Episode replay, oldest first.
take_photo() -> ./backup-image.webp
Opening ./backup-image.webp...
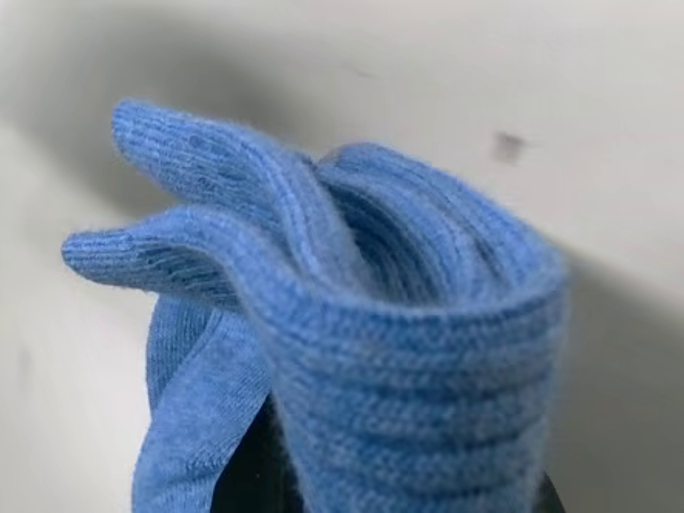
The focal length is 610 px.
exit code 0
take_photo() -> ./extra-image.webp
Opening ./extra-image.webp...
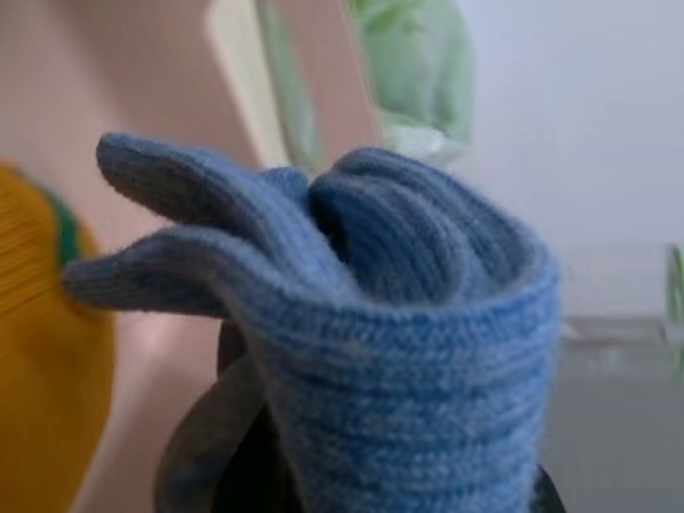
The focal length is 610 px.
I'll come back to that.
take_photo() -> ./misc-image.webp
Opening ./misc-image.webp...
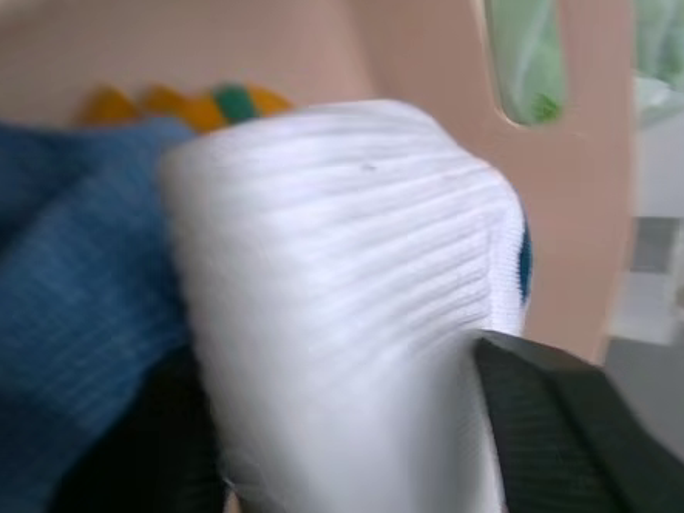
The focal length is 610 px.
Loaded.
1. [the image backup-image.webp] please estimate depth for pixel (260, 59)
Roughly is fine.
7 inches
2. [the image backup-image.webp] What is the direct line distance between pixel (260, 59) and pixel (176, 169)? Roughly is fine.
4 inches
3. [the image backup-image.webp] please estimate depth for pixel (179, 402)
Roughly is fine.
4 inches
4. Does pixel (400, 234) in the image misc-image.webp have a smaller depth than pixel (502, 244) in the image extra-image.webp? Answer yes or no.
No
